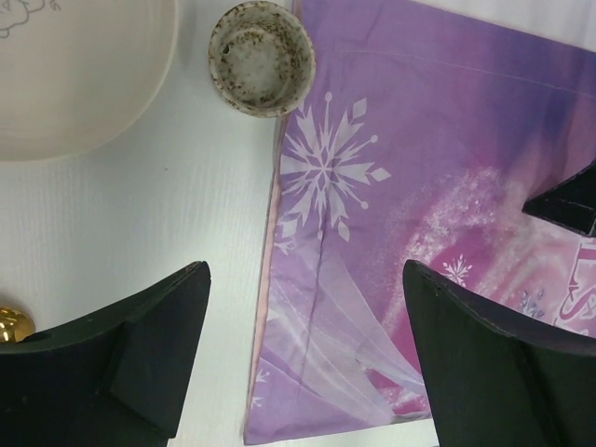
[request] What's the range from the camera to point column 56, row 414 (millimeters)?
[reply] around 63 mm
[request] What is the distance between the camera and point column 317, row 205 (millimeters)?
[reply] around 316 mm
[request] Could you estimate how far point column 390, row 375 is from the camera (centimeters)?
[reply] around 38.6 cm
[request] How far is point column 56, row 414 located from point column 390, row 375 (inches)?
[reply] around 14.7 in
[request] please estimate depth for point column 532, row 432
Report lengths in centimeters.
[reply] around 6.8 cm
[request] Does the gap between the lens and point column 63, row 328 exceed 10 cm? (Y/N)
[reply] N
